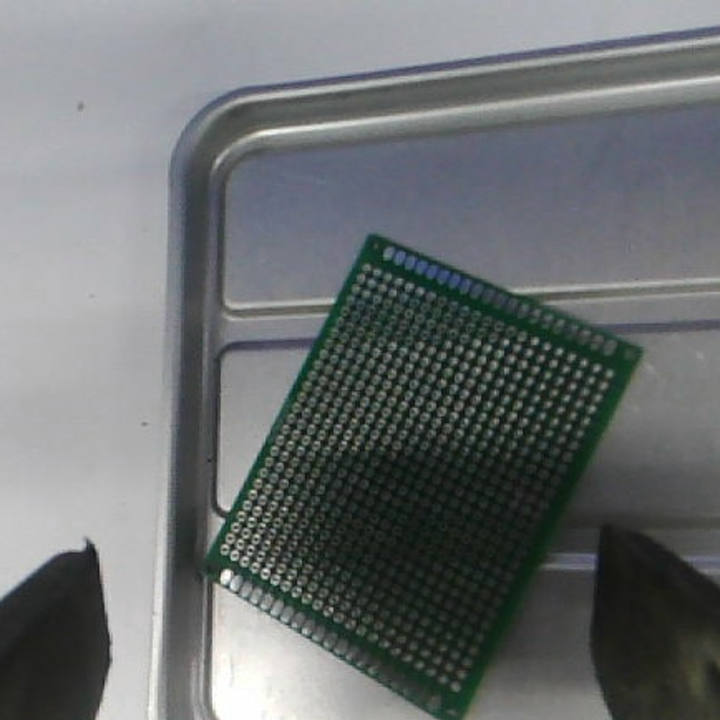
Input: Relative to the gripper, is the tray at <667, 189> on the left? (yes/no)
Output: No.
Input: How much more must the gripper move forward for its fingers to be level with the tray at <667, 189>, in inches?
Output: 2.7 in.
